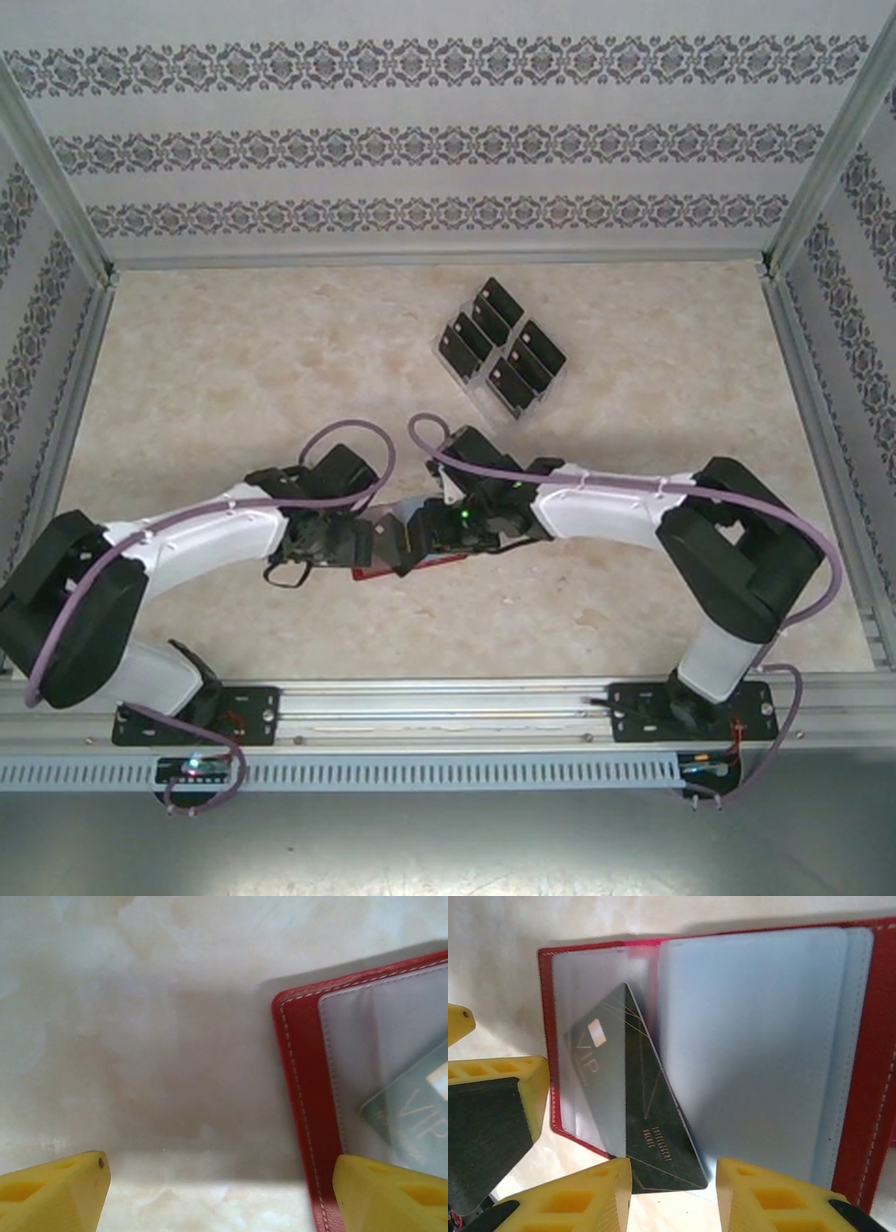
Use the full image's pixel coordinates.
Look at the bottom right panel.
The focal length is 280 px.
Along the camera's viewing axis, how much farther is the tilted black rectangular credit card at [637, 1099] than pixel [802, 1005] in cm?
The tilted black rectangular credit card at [637, 1099] sits 4 centimeters further back.

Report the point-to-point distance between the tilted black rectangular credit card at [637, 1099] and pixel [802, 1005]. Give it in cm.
Somewhere around 7 centimeters.

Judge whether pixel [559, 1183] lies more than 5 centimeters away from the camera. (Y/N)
Y

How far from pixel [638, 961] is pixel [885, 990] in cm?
Straight line: 8 centimeters.

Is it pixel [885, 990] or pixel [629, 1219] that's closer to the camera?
Going with pixel [885, 990].

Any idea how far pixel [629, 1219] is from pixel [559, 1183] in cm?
About 10 centimeters.

